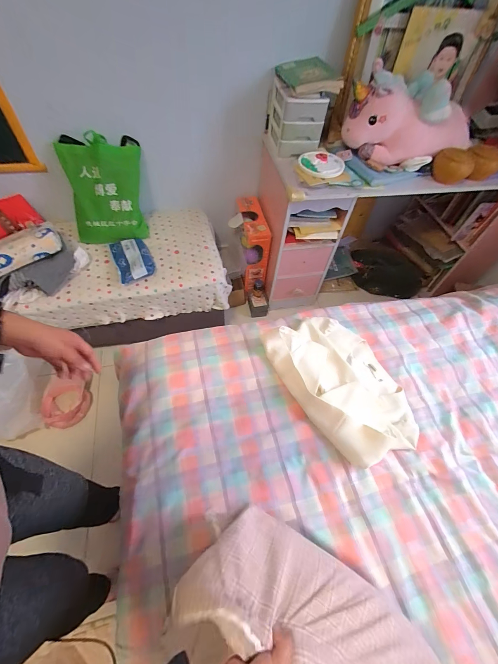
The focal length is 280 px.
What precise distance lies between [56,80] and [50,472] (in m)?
1.266

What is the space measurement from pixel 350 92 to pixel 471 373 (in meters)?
1.083

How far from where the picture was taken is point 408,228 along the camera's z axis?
1626 mm

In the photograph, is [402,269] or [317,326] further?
[402,269]

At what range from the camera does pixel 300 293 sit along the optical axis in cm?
147.4

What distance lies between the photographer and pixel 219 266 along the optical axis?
1.181 metres

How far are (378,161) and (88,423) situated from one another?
162.6 centimetres

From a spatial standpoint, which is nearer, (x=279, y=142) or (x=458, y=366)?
(x=458, y=366)

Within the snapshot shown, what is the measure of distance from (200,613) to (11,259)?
3.730ft

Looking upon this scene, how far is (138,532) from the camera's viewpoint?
624 millimetres

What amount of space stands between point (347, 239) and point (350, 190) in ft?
2.683

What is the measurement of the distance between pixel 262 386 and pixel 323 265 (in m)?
0.792

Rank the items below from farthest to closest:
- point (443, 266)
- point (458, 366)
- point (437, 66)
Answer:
point (443, 266)
point (437, 66)
point (458, 366)

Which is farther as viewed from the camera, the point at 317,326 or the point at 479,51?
the point at 479,51

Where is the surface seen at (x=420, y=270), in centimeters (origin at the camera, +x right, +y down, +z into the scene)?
(95.4, -34.5, 157.6)

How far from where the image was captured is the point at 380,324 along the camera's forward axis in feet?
3.157

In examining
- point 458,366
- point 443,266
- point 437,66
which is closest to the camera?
point 458,366

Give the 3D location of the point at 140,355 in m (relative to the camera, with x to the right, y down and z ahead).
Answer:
(-0.337, 0.073, 0.872)

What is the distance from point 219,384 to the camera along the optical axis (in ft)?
2.622

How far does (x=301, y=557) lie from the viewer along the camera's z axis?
496mm

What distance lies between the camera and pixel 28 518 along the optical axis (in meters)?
0.537

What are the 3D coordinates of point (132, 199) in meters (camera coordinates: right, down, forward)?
(-0.490, -0.558, 1.177)

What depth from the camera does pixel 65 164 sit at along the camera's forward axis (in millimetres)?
1133
